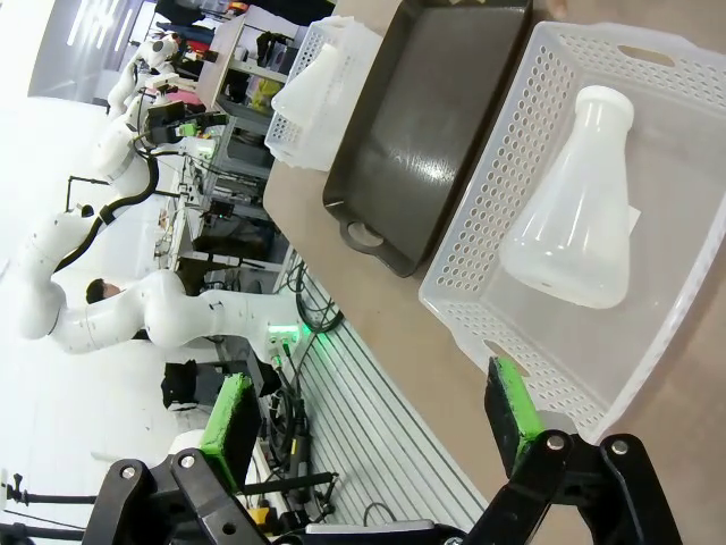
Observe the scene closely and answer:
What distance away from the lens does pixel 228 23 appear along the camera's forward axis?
2312 mm

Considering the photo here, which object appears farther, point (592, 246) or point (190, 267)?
point (190, 267)

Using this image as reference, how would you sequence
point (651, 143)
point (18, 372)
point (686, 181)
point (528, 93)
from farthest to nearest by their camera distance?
point (18, 372) → point (528, 93) → point (651, 143) → point (686, 181)

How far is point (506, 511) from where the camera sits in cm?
7.7

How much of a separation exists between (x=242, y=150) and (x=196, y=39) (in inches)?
64.98

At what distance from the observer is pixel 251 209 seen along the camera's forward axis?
2.660m

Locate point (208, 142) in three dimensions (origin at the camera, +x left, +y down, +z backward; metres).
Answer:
(0.964, -0.865, -2.325)

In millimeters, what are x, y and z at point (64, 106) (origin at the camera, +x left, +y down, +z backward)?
(2998, -1760, -3055)

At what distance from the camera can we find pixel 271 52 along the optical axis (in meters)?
3.631

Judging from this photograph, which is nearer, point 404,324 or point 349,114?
point 404,324

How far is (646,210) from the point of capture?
0.920ft

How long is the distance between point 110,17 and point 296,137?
5.074 m

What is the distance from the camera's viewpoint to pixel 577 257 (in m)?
0.281

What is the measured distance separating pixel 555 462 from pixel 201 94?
9.880 feet

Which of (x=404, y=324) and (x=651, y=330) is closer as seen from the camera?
(x=651, y=330)

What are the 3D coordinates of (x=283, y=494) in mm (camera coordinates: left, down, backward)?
(210, 552, -960)

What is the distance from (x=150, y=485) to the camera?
0.302ft

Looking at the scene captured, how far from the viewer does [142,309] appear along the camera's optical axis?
857 millimetres

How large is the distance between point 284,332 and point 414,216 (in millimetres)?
591

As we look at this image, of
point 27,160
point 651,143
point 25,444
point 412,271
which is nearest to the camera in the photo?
point 651,143

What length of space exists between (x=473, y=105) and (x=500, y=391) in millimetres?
426

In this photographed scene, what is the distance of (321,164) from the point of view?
0.718 metres

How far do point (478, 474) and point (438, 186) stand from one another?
33.9 centimetres
